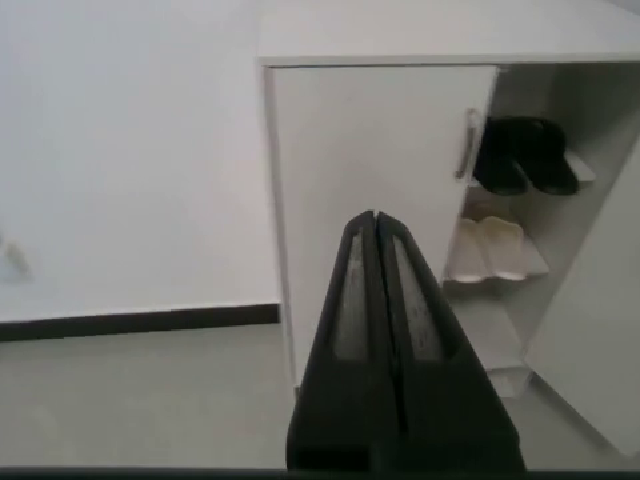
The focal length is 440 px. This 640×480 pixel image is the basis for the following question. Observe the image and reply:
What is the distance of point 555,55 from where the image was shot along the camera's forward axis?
0.417m

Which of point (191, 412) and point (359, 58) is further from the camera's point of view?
point (191, 412)

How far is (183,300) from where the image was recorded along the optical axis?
0.991m

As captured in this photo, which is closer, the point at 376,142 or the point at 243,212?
the point at 376,142

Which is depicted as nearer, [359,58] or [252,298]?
[359,58]

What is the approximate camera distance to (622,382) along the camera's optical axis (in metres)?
0.644

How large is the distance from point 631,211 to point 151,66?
27.48 inches

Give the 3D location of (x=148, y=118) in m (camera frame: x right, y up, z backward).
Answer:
(-0.270, 0.192, -0.700)

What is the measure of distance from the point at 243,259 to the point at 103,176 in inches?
11.96

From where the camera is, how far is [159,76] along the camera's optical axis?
65.8 centimetres

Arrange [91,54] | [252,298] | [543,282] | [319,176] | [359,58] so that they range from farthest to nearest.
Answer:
[252,298] > [543,282] > [91,54] > [319,176] > [359,58]

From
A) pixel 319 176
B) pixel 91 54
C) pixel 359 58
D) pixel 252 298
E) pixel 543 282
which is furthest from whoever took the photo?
pixel 252 298

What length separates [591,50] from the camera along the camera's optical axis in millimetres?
421

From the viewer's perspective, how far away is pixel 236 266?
3.061 ft

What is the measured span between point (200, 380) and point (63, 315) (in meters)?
0.340

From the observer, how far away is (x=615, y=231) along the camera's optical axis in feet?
1.908

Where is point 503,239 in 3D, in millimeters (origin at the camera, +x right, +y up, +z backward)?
(334, 1, -780)

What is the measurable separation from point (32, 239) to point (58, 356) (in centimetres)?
31.1

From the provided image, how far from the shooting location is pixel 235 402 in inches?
36.36

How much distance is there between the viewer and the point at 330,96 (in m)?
0.421

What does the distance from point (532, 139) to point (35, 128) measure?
0.770 metres

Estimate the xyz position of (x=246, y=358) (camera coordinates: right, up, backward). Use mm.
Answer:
(-168, -268, -994)

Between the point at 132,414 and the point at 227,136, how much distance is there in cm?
60.6
